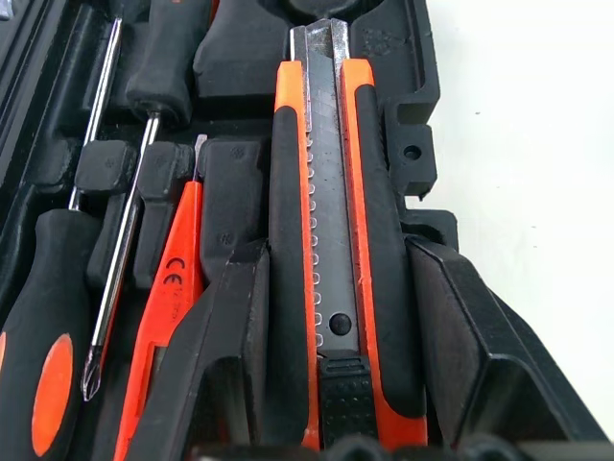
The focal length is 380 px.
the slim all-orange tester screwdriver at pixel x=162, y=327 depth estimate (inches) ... 4.1
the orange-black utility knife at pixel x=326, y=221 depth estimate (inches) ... 3.8
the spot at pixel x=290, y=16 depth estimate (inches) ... 5.9
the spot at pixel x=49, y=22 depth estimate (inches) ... 5.9
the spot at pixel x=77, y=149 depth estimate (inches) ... 5.2
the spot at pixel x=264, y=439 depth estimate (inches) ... 2.9
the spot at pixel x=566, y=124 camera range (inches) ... 5.4
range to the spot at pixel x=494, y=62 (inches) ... 5.9
